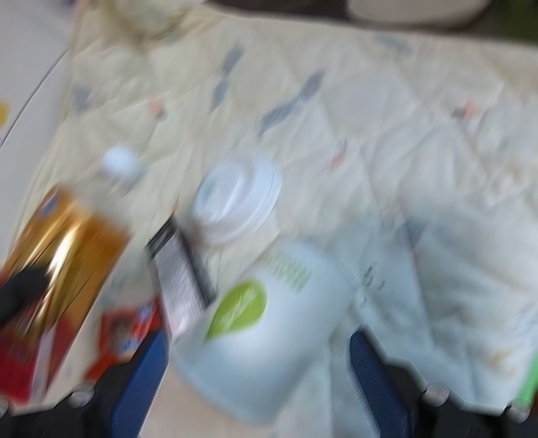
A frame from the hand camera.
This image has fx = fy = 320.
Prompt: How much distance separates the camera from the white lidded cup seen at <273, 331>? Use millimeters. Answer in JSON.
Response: {"value_mm": 133}

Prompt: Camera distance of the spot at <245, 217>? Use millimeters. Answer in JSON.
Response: {"value_mm": 250}

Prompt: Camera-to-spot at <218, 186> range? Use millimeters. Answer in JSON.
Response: {"value_mm": 275}

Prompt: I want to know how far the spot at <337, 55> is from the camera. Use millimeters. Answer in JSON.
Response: {"value_mm": 274}

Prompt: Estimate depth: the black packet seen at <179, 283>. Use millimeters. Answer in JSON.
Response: {"value_mm": 244}

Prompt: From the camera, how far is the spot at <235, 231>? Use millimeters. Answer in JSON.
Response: {"value_mm": 253}

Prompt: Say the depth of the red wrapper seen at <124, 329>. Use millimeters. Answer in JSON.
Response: {"value_mm": 273}

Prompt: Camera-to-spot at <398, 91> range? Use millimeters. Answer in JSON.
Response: {"value_mm": 225}

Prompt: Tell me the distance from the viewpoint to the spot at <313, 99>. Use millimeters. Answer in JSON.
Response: {"value_mm": 276}

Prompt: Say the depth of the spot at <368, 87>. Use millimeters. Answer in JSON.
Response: {"value_mm": 244}

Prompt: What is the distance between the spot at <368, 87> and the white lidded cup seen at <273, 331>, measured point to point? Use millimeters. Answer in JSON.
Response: {"value_mm": 214}

